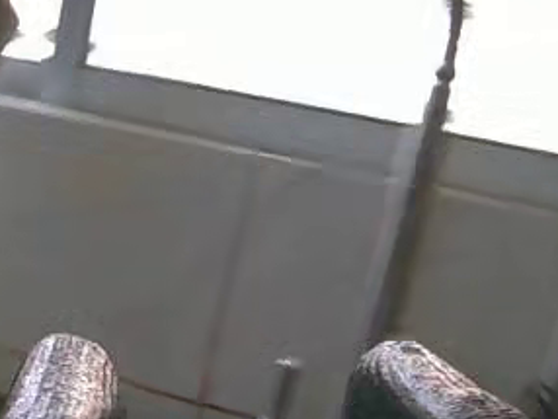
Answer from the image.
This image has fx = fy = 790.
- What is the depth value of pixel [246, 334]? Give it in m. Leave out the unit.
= 0.469
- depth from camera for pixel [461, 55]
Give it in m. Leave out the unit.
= 0.362
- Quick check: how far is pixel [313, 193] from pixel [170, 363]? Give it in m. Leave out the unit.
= 0.134
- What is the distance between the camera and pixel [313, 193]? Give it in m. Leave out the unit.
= 0.460
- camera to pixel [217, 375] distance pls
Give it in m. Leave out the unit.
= 0.473
